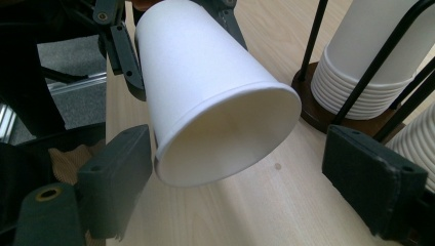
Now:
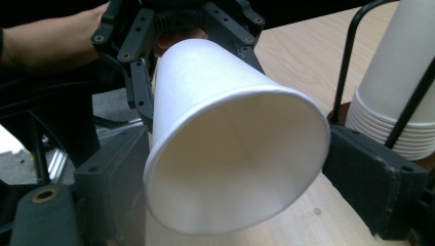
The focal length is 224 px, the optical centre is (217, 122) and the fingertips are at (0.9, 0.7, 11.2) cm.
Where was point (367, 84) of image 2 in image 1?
[335, 46]
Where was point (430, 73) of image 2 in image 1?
[392, 40]
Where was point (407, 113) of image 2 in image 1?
[368, 76]
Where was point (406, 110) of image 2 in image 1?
[367, 73]
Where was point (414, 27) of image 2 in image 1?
out of view
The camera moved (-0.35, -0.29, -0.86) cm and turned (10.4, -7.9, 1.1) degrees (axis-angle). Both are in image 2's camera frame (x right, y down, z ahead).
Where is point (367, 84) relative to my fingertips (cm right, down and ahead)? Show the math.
In image 1: (335, 46)
Lens distortion: small
Without the rotation = (335, 46) rotated by (-10.4, 7.9, -1.1) degrees = (370, 82)
Parallax in x = 370 - 367 = 3 px, too small to triangulate
Depth: about 18.9 cm
Right of the camera: about 12.9 cm
Down from the camera: about -3.3 cm
Offset = (right, down, depth) - fingertips = (12.9, -3.3, 18.9) - (0.9, 0.7, 11.2) = (12.0, -4.0, 7.7) cm
Would closing now pinch that exact spot? no
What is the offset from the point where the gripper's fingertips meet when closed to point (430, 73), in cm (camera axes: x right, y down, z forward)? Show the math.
In image 1: (392, 40)
Lens distortion: small
Without the rotation = (392, 40) rotated by (-10.4, 7.9, -1.1) degrees = (435, 73)
Parallax in x = 435 - 430 = 5 px, too small to triangulate
Depth: about 13.6 cm
Right of the camera: about 13.1 cm
Down from the camera: about -3.0 cm
Offset = (right, down, depth) - fingertips = (13.1, -3.0, 13.6) - (0.9, 0.7, 11.2) = (12.2, -3.7, 2.4) cm
Would closing now pinch that exact spot? no
